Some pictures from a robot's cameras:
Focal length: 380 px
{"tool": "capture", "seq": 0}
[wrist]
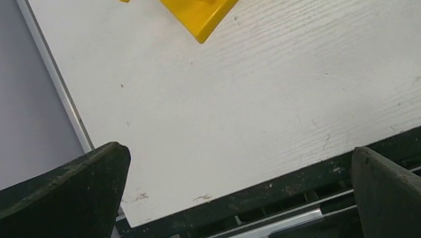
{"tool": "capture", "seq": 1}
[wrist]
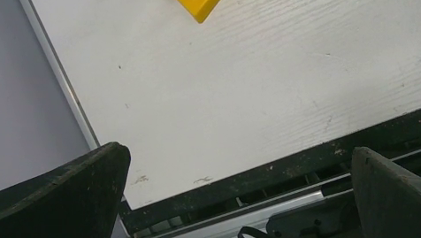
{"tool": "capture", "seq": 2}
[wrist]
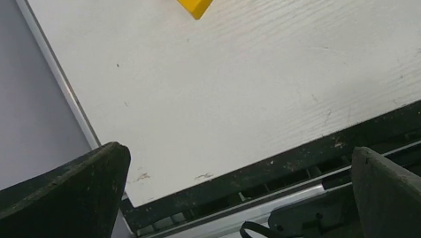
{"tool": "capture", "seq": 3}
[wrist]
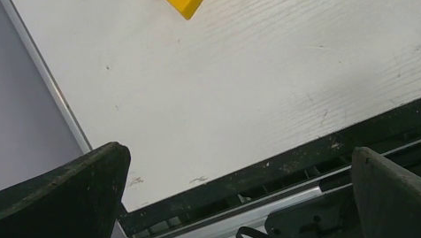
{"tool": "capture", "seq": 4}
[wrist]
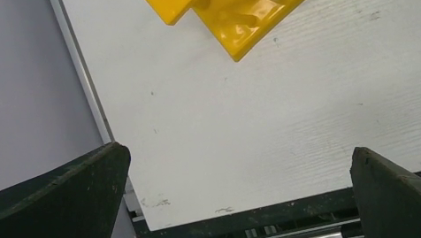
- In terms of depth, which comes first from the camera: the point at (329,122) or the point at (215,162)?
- The nearer one is the point at (329,122).
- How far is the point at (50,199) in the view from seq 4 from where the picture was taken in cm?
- The depth is 9.8 cm.
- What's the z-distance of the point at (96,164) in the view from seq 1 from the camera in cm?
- The point at (96,164) in the view from seq 1 sits about 12.6 cm away.
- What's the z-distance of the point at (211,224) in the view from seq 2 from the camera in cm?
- 40.0 cm or so.
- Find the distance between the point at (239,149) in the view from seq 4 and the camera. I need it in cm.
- Depth: 37.3 cm.
